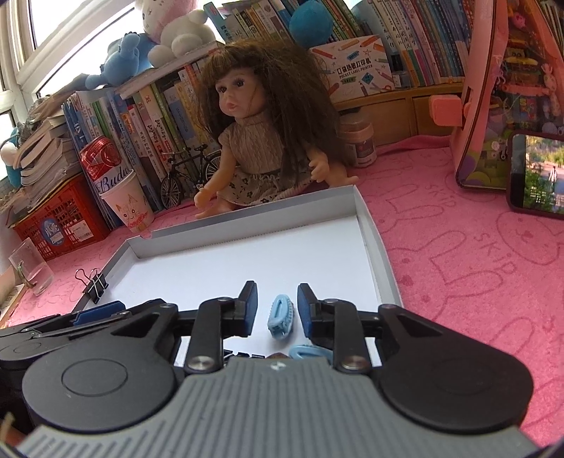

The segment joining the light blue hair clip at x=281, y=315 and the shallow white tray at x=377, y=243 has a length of 84mm.
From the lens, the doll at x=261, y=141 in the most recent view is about 333mm away.
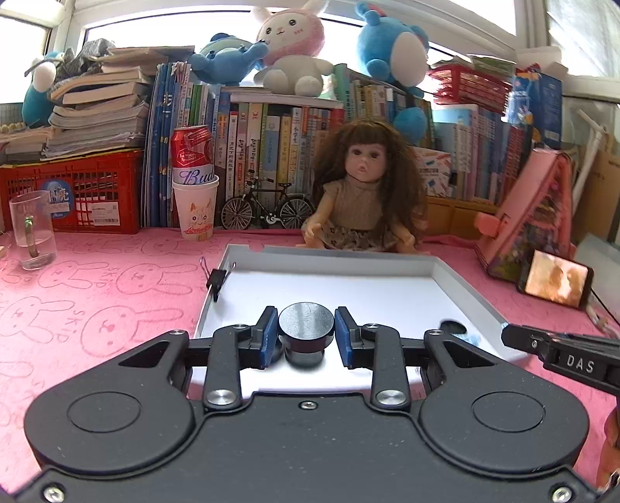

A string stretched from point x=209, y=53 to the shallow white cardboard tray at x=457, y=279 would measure 578mm.
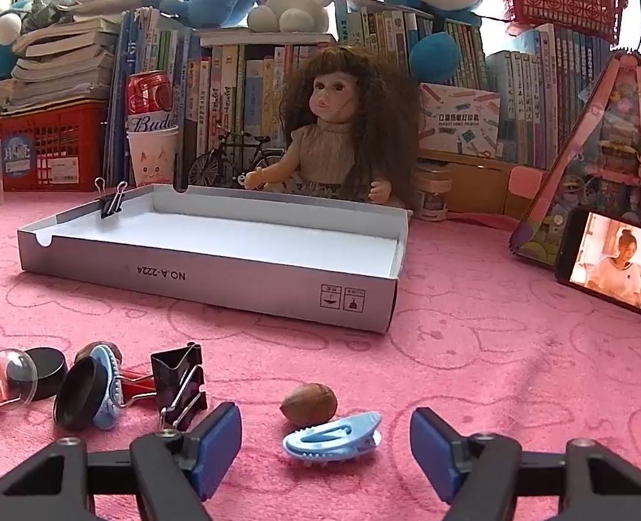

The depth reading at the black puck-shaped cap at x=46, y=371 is 184mm.
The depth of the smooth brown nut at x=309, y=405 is 179mm.
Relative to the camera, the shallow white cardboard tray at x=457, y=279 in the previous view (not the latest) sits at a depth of 352mm.
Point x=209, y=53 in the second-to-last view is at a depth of 447mm.
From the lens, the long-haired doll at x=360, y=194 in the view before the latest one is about 461mm away.
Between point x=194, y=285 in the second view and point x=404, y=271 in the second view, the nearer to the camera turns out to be point x=194, y=285 in the second view.
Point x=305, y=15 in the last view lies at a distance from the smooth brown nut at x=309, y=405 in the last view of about 633mm.
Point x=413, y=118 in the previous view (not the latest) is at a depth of 514mm.
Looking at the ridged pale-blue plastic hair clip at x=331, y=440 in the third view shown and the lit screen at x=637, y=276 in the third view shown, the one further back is the lit screen.
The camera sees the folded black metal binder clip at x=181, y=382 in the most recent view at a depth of 170mm.
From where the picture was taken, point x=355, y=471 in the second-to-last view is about 39mm away.
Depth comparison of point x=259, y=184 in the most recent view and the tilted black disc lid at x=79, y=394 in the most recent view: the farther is point x=259, y=184 in the most recent view.
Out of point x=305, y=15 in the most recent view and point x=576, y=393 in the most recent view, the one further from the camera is point x=305, y=15 in the most recent view.
